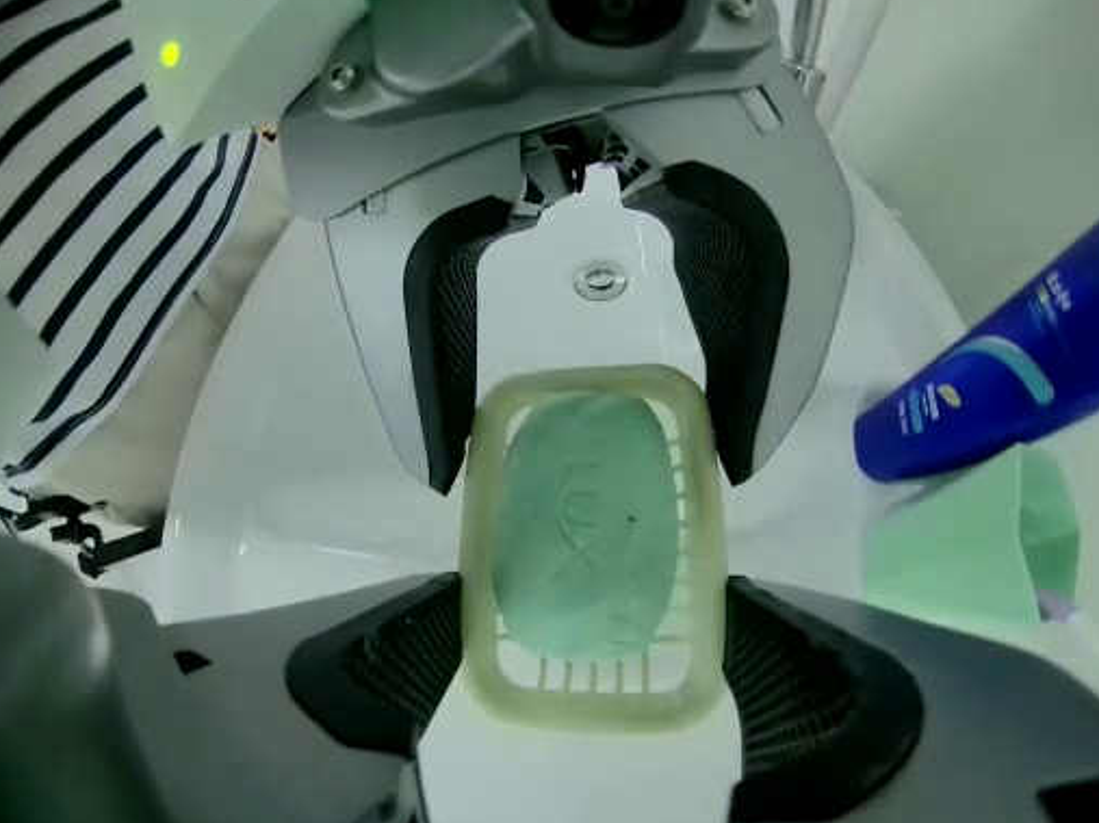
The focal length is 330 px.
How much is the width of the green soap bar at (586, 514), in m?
~0.048 m
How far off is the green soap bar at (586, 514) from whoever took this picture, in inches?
~3.2 in
